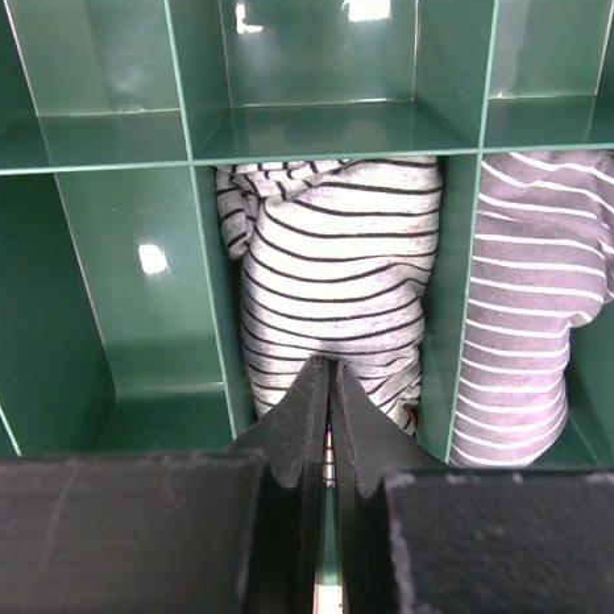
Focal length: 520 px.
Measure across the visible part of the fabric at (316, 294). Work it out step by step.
Actual size ≈ 5.1 cm
Opposite edges: (243, 294), (422, 294)
Size in the image = 422 − 243 = 179 px
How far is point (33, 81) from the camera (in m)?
0.15
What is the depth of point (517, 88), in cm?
16.3
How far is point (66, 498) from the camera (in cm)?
3.2
